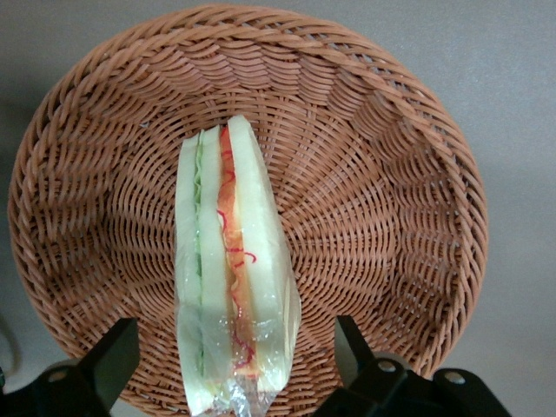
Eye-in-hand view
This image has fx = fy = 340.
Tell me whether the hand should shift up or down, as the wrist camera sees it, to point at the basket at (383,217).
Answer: The gripper, to aim squarely at the basket at (383,217), must move in the image up.
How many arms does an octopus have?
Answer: Eight
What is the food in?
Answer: A woven wicker basket
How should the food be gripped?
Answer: Grip it gently by its sides so the soft bread isn't squashed.
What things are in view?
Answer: A wrapped sandwich, a wicker basket, black gripper fingers
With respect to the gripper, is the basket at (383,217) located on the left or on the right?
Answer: To reach the basket at (383,217), the hand has to go right.
